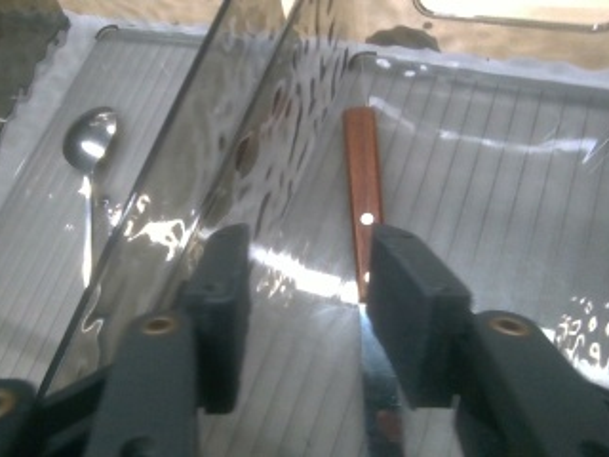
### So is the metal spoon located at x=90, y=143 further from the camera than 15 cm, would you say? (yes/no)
Yes

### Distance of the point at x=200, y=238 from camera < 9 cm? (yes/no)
No

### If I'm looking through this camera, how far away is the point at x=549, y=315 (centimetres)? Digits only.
17.9

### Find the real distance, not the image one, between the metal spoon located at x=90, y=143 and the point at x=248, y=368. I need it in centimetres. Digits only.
17.0

